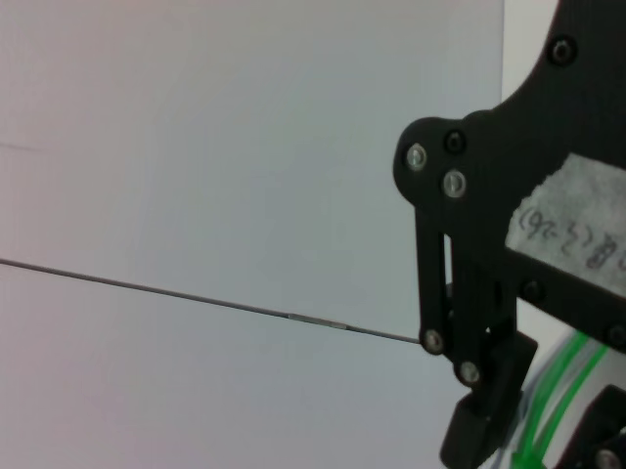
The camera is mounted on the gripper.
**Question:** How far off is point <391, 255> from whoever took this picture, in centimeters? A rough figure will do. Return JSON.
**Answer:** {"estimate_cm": 46}

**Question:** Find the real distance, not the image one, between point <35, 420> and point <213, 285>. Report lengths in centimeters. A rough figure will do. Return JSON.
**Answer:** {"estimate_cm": 14}

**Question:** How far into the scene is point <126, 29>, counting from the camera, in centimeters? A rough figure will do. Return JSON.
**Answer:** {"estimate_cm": 49}

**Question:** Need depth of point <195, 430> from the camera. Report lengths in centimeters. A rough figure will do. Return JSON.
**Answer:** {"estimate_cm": 40}

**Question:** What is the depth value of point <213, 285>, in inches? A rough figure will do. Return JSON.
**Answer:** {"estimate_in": 17}

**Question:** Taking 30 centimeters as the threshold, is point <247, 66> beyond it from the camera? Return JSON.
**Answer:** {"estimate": true}

